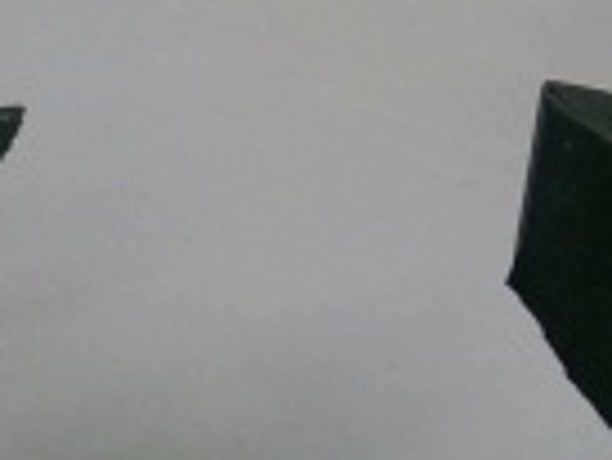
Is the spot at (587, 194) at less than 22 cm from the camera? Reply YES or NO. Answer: YES
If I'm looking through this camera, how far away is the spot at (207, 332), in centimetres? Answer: Roughly 16.1 cm.
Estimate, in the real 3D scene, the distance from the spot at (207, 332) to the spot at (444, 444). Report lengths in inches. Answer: About 1.7 in, straight-line.
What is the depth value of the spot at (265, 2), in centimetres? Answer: Around 22.5 cm.
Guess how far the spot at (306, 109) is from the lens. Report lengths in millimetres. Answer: 204 mm.
